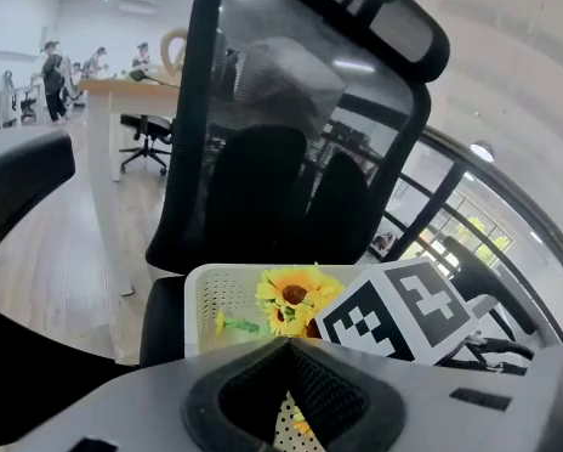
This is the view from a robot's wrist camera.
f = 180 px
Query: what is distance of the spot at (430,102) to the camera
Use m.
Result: 0.339
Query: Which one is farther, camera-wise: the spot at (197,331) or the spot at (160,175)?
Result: spot at (160,175)
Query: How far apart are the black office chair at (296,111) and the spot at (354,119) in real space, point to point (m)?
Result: 0.120
